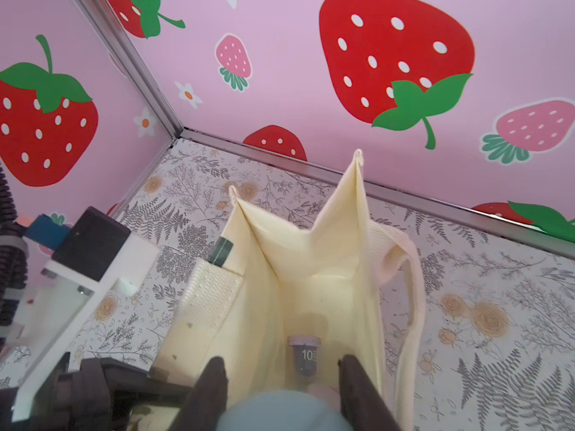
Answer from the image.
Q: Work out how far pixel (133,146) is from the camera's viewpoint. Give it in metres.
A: 0.639 m.
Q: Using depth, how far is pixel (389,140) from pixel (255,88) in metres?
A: 0.233 m.
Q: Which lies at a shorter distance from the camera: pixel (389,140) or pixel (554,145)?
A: Pixel (554,145).
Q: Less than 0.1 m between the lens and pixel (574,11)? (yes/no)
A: No.
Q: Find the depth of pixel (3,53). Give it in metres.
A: 0.410 m.
